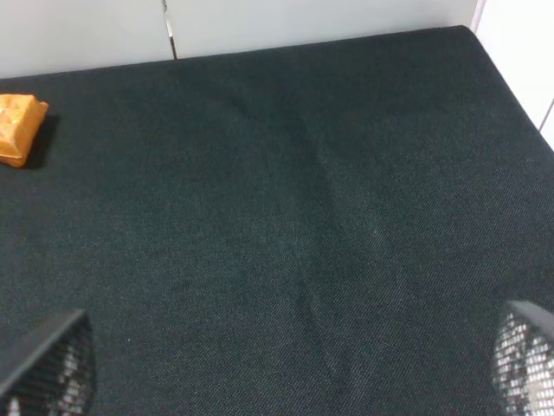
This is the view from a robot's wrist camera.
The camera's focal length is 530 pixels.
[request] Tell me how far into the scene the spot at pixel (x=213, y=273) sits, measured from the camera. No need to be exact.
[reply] approximately 44 centimeters
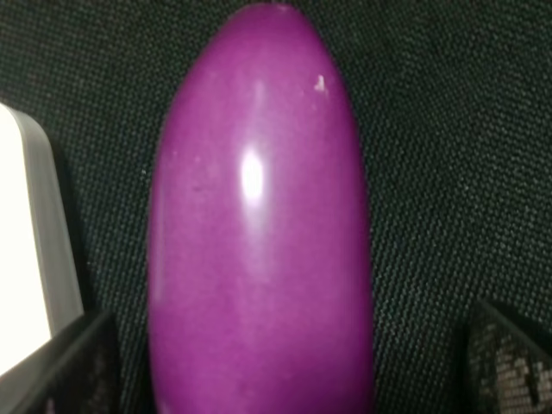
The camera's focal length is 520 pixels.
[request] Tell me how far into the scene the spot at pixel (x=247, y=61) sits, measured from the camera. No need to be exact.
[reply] approximately 9 centimeters
